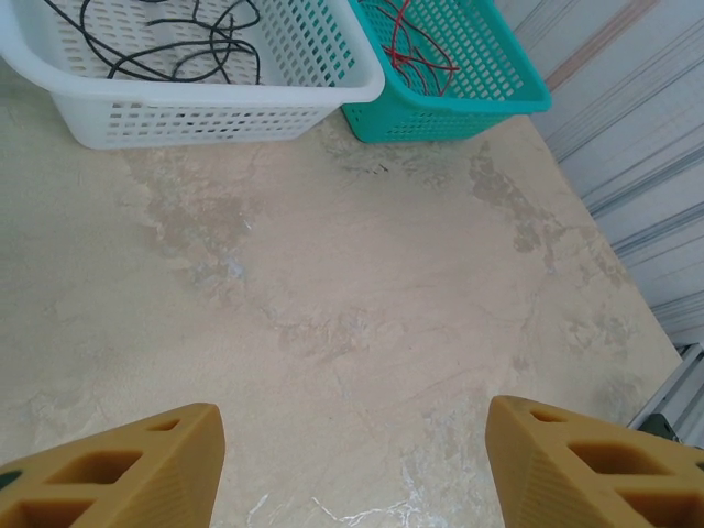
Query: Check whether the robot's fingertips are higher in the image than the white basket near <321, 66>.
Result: No
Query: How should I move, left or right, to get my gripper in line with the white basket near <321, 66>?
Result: Left
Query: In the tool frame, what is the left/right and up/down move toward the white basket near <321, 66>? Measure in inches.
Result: Left 1.1 in and up 2.4 in
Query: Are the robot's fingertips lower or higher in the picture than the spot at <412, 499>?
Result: Higher
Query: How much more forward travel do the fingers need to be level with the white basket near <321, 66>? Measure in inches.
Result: ~14.5 in
